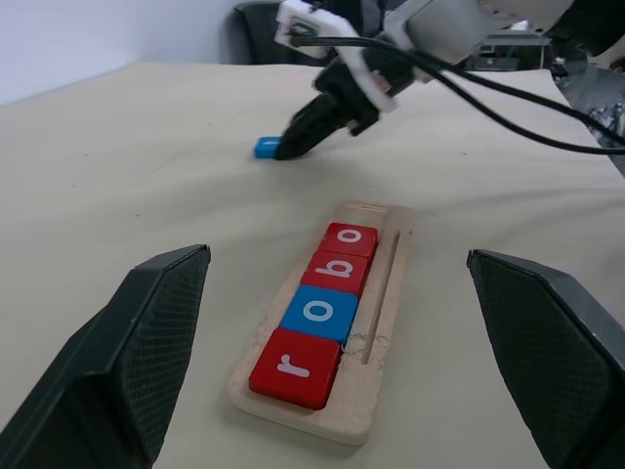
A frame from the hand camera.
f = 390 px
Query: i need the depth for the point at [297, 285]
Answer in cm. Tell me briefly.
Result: The depth of the point at [297, 285] is 21.8 cm.
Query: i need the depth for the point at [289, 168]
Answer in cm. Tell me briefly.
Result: The depth of the point at [289, 168] is 36.5 cm.
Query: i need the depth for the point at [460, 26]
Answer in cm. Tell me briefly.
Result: The depth of the point at [460, 26] is 25.9 cm.
